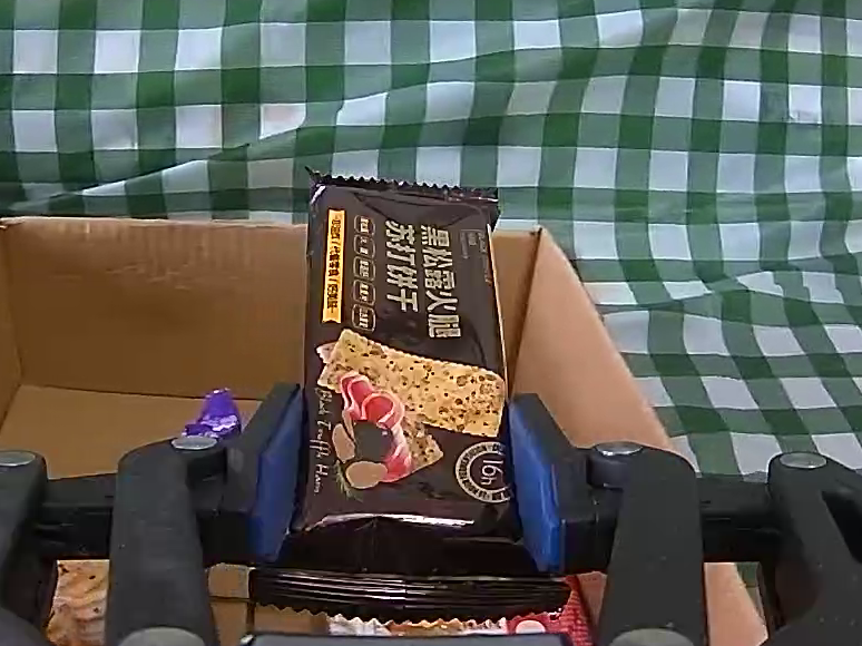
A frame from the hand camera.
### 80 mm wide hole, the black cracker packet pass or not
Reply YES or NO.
YES.

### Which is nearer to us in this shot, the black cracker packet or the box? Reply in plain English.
In the comparison between the black cracker packet and the box, the closer to the camera is the black cracker packet.

